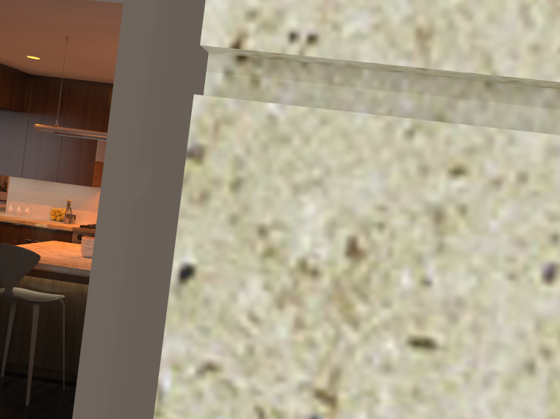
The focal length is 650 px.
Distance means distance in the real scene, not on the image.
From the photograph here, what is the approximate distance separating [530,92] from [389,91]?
0.05 meters

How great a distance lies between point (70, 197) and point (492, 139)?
8.17 metres

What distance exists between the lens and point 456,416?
0.24 metres

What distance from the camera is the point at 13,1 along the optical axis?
4190 mm

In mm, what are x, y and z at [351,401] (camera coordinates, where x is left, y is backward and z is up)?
(-27, -244, -72)

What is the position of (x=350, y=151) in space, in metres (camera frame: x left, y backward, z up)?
(-0.03, -0.24, 0.02)

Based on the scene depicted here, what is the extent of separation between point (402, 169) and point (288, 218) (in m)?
0.05

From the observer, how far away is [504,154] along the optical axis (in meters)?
0.23

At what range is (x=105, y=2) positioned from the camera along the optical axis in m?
3.89

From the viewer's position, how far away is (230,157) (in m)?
0.25

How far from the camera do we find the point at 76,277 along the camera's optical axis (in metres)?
4.49

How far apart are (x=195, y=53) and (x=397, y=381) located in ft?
0.62

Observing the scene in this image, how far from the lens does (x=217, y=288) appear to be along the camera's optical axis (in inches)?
9.9

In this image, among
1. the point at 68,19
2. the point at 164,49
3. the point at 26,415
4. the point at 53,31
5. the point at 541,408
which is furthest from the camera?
the point at 53,31

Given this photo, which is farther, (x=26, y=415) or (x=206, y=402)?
(x=26, y=415)

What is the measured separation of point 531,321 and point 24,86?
320 inches

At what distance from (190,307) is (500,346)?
0.12 metres

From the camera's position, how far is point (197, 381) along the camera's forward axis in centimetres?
25

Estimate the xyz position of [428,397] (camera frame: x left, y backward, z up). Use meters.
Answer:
(-0.05, -0.24, -0.07)

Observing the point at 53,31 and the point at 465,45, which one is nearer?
the point at 465,45

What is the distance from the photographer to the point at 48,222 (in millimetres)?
7493

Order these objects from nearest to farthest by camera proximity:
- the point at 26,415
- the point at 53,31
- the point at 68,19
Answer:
the point at 26,415
the point at 68,19
the point at 53,31

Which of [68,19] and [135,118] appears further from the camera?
[68,19]
